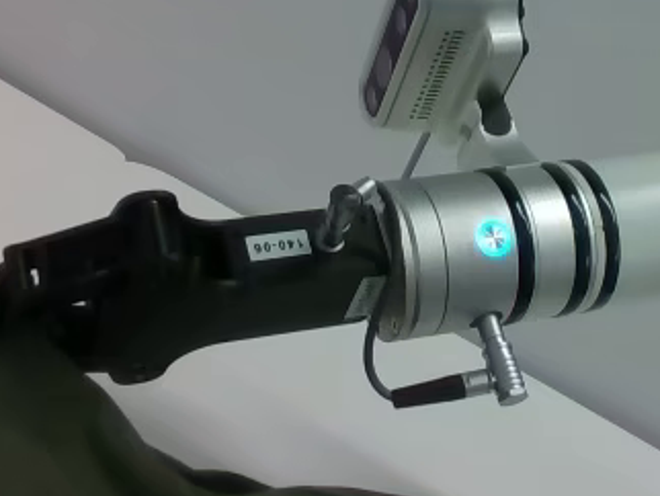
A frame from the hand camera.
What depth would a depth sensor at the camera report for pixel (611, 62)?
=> 31.5 inches
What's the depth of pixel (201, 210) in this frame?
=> 34.0 inches
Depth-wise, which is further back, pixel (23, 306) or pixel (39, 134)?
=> pixel (39, 134)
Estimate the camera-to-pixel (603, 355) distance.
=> 32.8 inches
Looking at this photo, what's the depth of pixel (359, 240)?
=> 17.9 inches
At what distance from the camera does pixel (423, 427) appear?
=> 26.9 inches
